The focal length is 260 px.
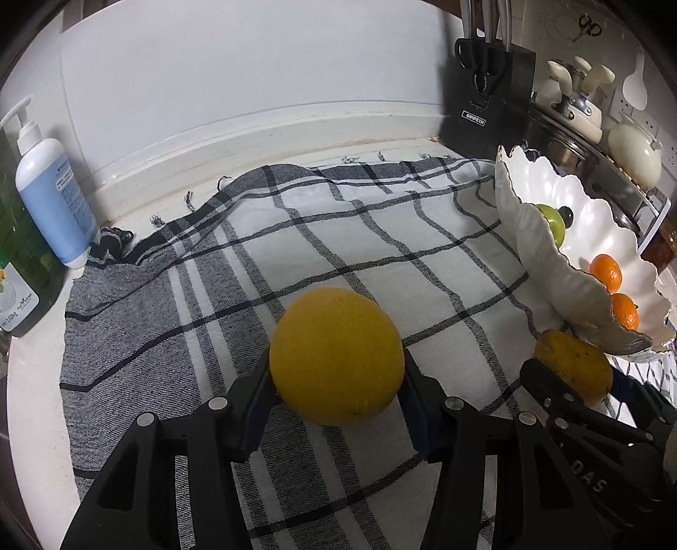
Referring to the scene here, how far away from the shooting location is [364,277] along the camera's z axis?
0.175 m

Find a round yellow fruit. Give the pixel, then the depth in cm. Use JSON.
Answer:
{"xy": [337, 356], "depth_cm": 8.0}

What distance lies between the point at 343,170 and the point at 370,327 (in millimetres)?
218

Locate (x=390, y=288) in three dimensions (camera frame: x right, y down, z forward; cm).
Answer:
(3.7, 0.1, 17.2)

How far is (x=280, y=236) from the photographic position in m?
0.196

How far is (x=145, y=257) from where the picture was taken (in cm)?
16.2

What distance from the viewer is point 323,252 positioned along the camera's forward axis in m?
0.188

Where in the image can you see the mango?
[573, 364]

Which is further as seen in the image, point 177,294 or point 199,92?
point 199,92

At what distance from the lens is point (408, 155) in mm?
313

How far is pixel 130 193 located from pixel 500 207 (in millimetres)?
365

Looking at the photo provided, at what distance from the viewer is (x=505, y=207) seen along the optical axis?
6.80 inches

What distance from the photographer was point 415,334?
0.151m

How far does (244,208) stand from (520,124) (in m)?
0.454

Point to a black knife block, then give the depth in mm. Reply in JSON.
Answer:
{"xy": [487, 97], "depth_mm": 256}

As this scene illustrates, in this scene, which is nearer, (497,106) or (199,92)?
(199,92)

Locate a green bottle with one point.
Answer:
[15,261]

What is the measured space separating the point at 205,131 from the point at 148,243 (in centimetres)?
14.1

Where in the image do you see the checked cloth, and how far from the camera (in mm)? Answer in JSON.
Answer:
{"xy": [380, 236], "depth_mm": 202}

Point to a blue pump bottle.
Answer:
(50, 195)

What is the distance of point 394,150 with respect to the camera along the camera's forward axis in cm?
32.1

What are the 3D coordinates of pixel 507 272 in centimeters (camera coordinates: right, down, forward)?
(14.8, -1.3, 18.9)

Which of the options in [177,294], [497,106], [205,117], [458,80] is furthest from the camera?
[458,80]
